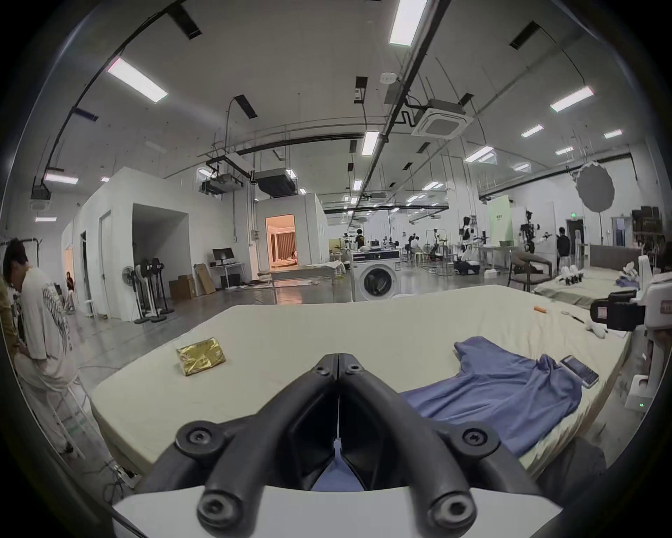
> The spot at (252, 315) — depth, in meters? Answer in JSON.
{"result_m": 1.09}
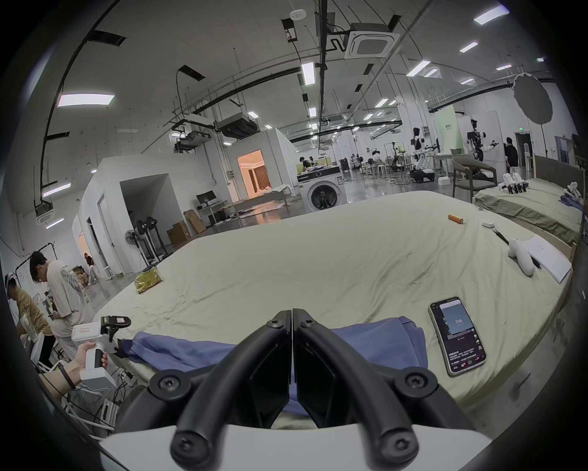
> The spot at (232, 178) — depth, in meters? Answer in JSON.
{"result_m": 7.07}
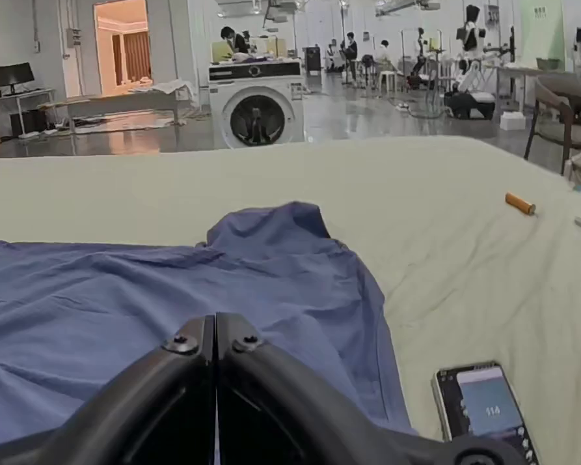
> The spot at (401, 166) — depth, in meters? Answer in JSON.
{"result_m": 0.95}
